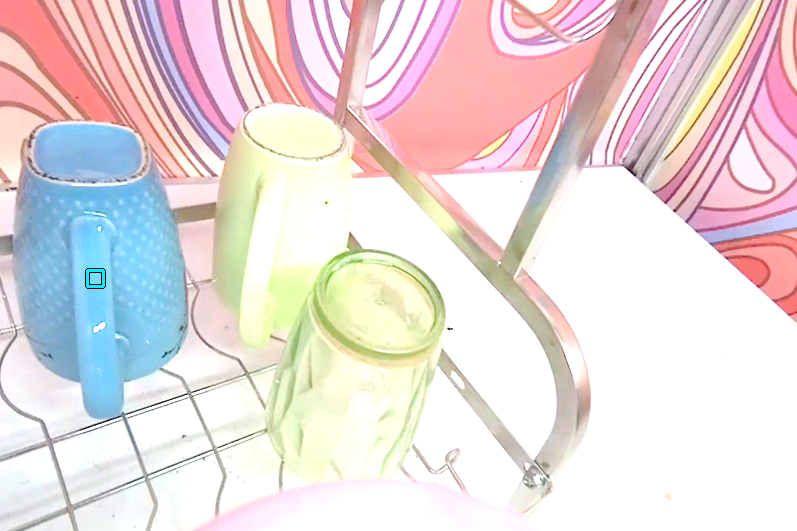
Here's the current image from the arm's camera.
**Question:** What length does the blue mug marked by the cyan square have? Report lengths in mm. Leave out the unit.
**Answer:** 126

